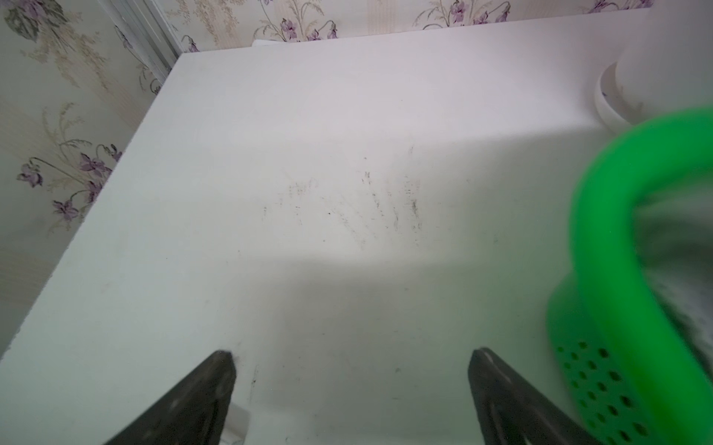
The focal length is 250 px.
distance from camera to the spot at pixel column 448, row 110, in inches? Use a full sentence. Looking through the camera, the spot at pixel column 448, row 110 is about 9.8 in away.
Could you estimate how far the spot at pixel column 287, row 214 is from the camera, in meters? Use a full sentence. The z-distance from the camera to the spot at pixel column 287, row 214 is 0.208 m.
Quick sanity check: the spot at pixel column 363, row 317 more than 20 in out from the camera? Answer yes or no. no
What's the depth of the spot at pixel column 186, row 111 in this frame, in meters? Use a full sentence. The z-distance from the camera to the spot at pixel column 186, row 111 is 0.299 m.
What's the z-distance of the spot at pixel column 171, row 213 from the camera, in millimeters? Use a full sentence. The z-distance from the camera to the spot at pixel column 171, row 213 is 224 mm.
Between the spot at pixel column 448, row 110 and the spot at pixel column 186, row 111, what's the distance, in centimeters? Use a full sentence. As the crow flies, the spot at pixel column 448, row 110 to the spot at pixel column 186, row 111 is 30.0 cm.
